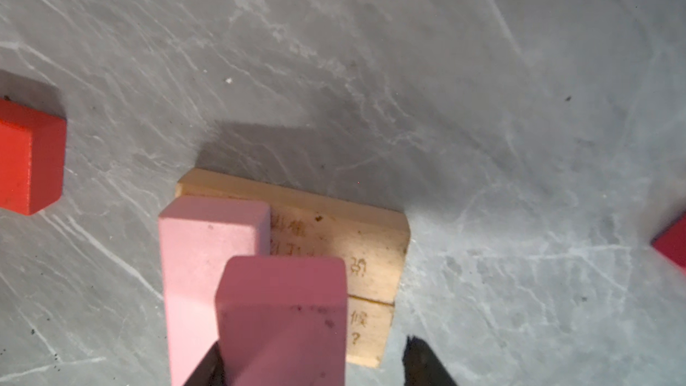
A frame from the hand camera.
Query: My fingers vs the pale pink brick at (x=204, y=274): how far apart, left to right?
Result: left 3.2cm
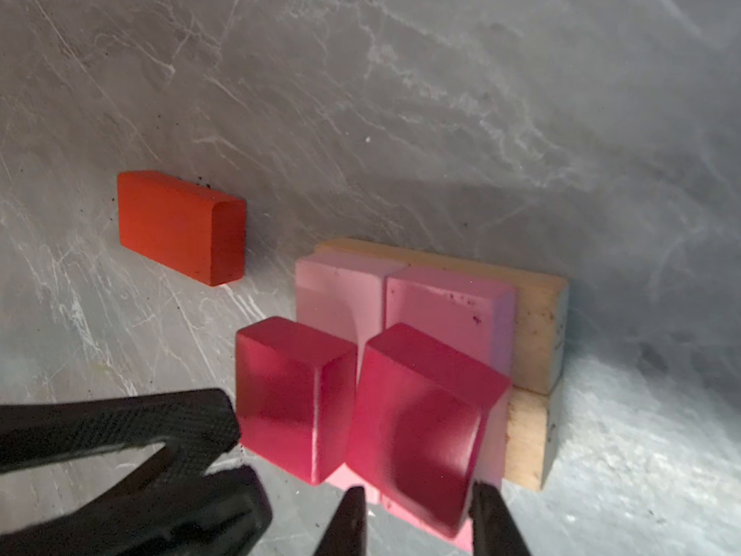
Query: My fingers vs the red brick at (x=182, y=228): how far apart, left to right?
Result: left 8.7cm
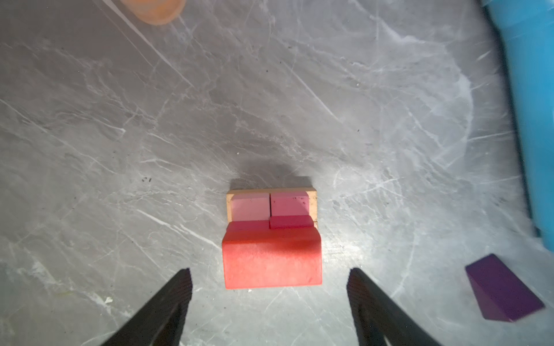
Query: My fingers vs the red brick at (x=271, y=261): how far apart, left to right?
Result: right 0.2cm
